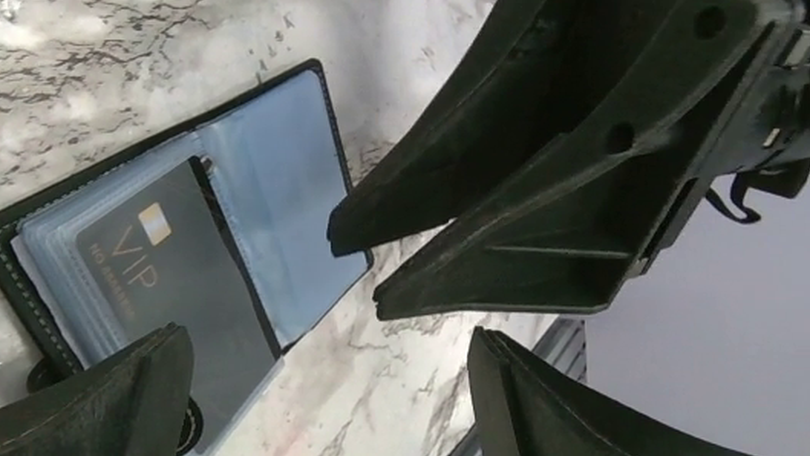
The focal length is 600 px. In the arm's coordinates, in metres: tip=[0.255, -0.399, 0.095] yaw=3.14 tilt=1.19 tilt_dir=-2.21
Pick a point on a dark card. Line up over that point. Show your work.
Dark card: pixel (158, 259)
Spot straight below the gripper: (126, 321)
Offset right in the image ≈ -0.002 m
Offset up in the image ≈ 0.020 m
Image right, in the arm's axes = (cos(yaw), sin(yaw)) = (cos(3.14), sin(3.14)) = (-1.000, 0.002)
Image up, in the arm's axes = (-sin(yaw), cos(yaw)) = (-0.002, -1.000)
Move = offset right · image right + offset up · image up = -0.002 · (-1.000, 0.002) + 0.020 · (-0.002, -1.000) = (0.002, -0.020) m
Goal = tip + move = (0.255, -0.399) + (0.002, -0.020) = (0.257, -0.419) m
Distance to move = √(0.002² + (-0.020)²) = 0.02010 m
Already lined up (within 0.02 m)? 0.02010 ≥ 0.02, so no
